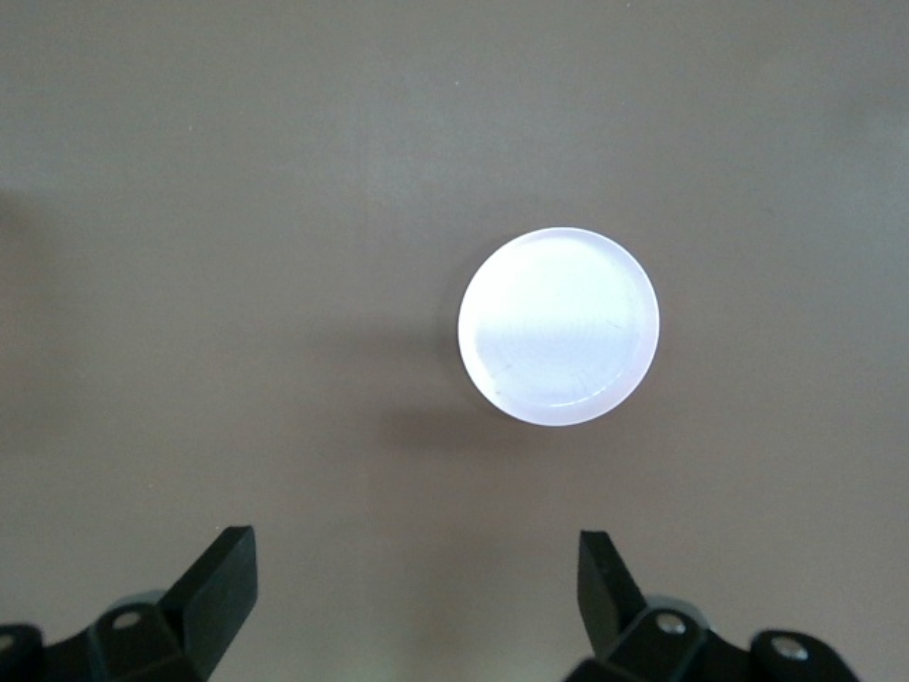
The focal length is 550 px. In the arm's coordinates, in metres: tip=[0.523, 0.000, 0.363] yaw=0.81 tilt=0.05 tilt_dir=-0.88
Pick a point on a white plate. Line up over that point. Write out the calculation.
White plate: at (560, 313)
Spot straight below the gripper: (445, 342)
Offset right in the image ~ 0.107 m
Offset up in the image ~ 0.026 m
Image right, in the arm's axes = (cos(yaw), sin(yaw)) = (cos(0.81), sin(0.81)) = (0.689, 0.724)
Image up, in the arm's axes = (-sin(yaw), cos(yaw)) = (-0.724, 0.689)
Move = offset right * image right + offset up * image up = 0.107 * (0.689, 0.724) + 0.026 * (-0.724, 0.689) = (0.055, 0.095) m
Goal = tip + move = (0.523, 0.000) + (0.055, 0.095) = (0.578, 0.095) m
Distance to move = sqrt(0.055**2 + 0.095**2) = 0.110 m
Already lined up (within 0.02 m)? 0.110 >= 0.02, so no
